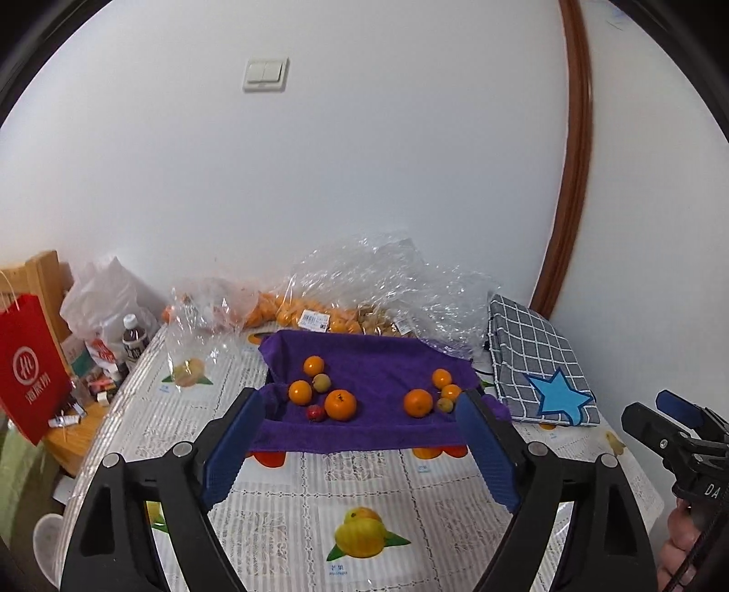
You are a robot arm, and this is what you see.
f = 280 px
Of the point at <235, 224> and the point at <497, 231>, the one farther from the camera is the point at <497, 231>.
Of the point at <450, 308> and the point at <501, 407>, the one farther from the camera is the point at <450, 308>.
Of the point at <290, 477> and the point at <140, 300>, the one farther from the camera is the point at <140, 300>.
The distance between the lens and the point at <264, 461> is 29cm.
The point at <497, 231> and the point at <290, 477> are 68cm apart.
